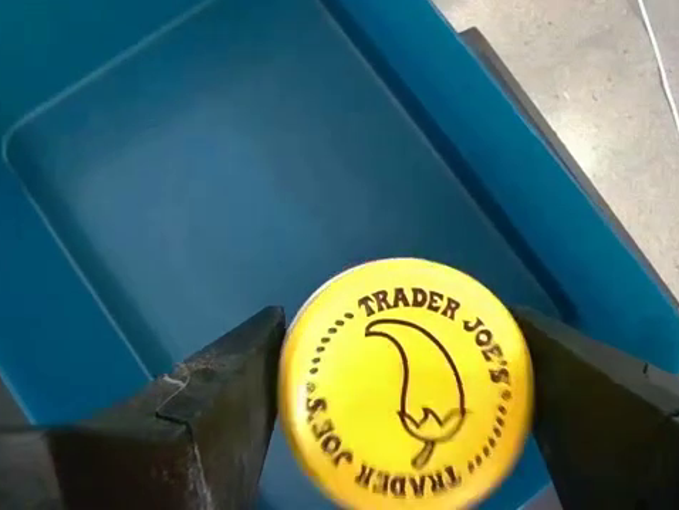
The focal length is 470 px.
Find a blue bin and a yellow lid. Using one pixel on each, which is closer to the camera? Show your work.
Blue bin: at (183, 152), depth ≈ 21.9 cm
Yellow lid: at (408, 370), depth ≈ 8.3 cm
Compare the depths: 8.3 < 21.9
Closer: yellow lid
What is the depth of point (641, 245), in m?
1.073
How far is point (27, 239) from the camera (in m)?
0.196
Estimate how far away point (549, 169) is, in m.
0.161
